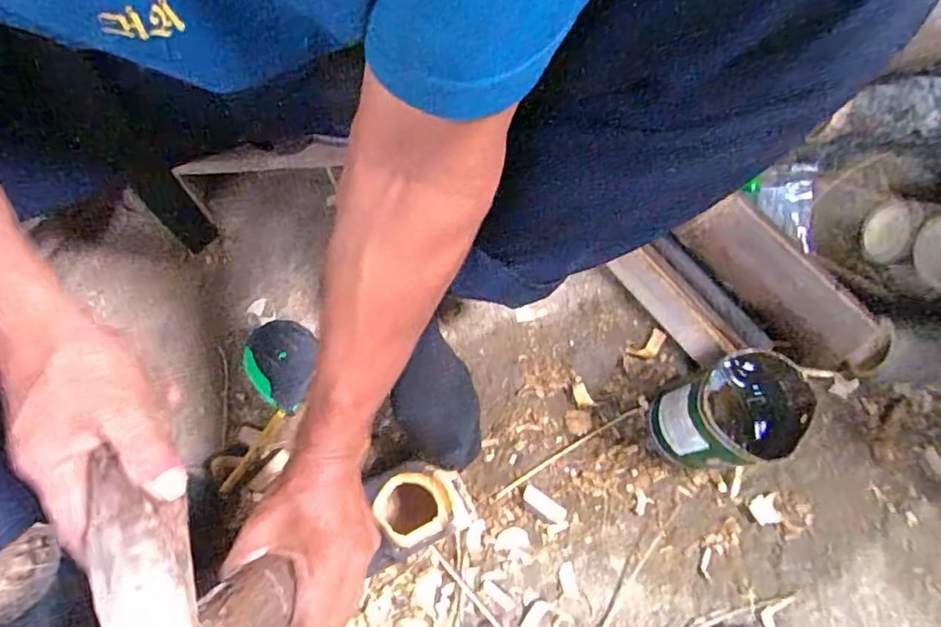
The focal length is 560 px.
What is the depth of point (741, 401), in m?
0.51
